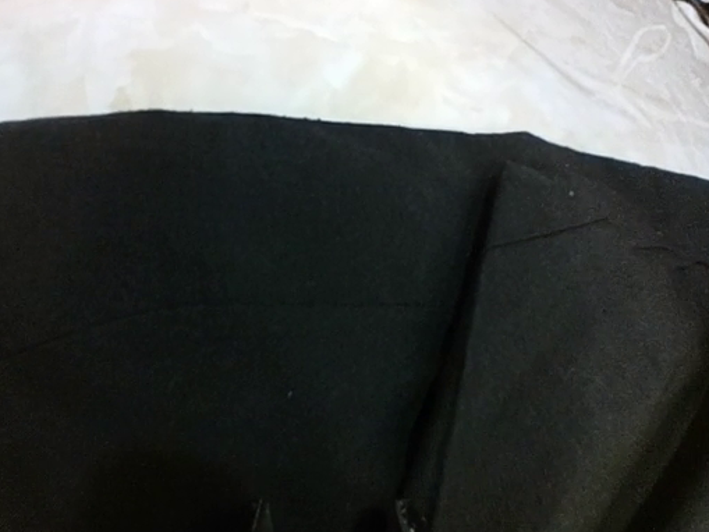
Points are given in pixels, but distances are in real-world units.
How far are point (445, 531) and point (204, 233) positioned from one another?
9.2 cm

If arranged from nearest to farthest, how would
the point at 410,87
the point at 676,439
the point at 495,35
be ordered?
1. the point at 676,439
2. the point at 410,87
3. the point at 495,35

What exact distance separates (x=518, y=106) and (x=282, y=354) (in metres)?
0.147

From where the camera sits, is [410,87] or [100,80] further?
[410,87]

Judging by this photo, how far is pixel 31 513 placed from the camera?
7.6 cm

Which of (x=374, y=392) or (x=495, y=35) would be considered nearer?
(x=374, y=392)

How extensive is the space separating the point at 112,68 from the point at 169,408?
11.1 centimetres

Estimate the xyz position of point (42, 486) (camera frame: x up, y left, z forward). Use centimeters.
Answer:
(-4.8, 6.7, 8.0)

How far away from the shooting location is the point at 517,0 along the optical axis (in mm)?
231

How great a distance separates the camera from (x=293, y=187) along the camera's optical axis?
12.6 centimetres

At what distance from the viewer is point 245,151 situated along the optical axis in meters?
0.127

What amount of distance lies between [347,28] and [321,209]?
0.092 m

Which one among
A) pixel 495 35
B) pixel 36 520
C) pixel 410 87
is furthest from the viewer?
pixel 495 35

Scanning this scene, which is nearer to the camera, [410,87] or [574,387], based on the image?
[574,387]

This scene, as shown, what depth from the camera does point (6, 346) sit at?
0.290 feet

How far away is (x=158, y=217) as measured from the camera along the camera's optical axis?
0.366 ft

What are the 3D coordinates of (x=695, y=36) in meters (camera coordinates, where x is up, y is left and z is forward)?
(0.229, -0.343, 0.352)

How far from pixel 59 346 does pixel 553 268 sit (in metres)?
0.138

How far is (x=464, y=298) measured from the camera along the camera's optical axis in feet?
0.414

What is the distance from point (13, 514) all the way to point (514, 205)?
0.162 meters

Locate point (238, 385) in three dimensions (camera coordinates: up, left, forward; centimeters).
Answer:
(-2.7, 2.6, 10.2)

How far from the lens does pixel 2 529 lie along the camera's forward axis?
0.237 feet

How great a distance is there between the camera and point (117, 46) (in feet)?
0.450
